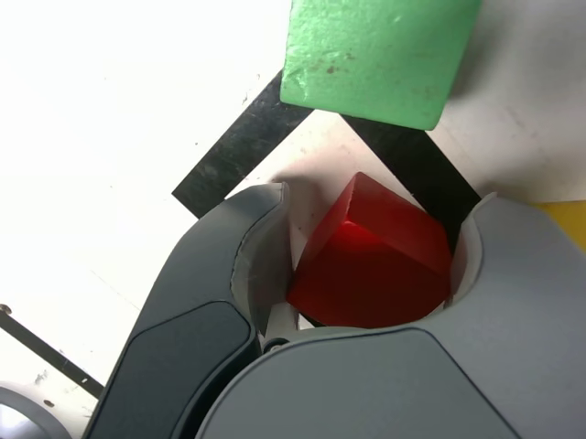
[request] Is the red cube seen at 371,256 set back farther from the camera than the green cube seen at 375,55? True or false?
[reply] True
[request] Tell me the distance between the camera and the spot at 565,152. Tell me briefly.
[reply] Roughly 0.118 meters from the viewpoint.
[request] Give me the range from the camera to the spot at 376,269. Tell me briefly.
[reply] Estimated at 0.110 meters.
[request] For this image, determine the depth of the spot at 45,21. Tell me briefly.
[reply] 0.138 meters or so.
